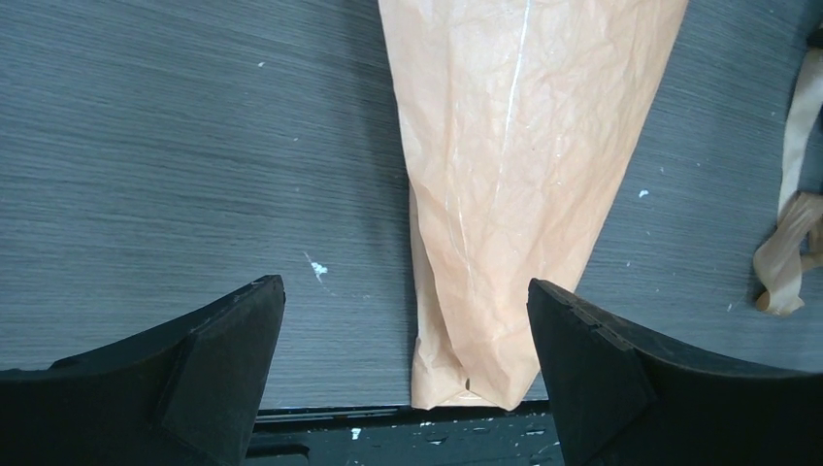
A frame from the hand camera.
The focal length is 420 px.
I need the approach-axis distance from the fingertips to the paper at x=527, y=77. A rough figure will do.
14 centimeters
Which way to the paper at x=527, y=77 from the tool tip, left or right?
right
